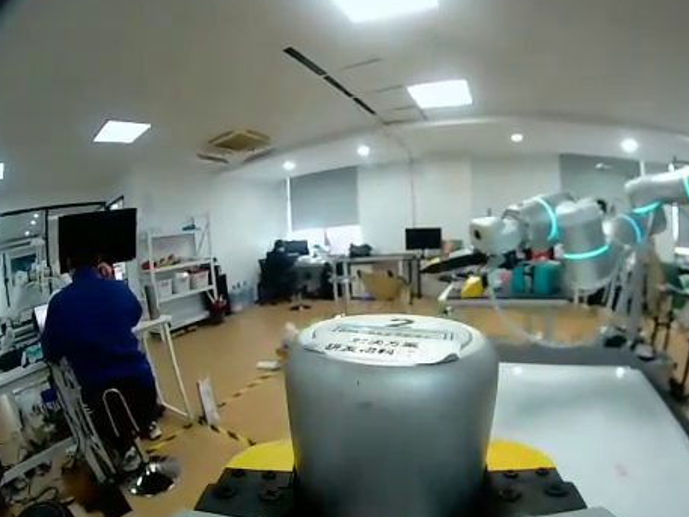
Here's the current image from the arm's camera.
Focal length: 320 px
Q1. Is the spot at pixel (267, 317) less than 2.6 m out from the lens?
A1. no

Q2. Which is the more distant of the spot at pixel (361, 498) and the spot at pixel (409, 232)?
A2. My answer is the spot at pixel (409, 232).

Q3. the camera and the spot at pixel (371, 250) less than 8 m apart?
A3. yes

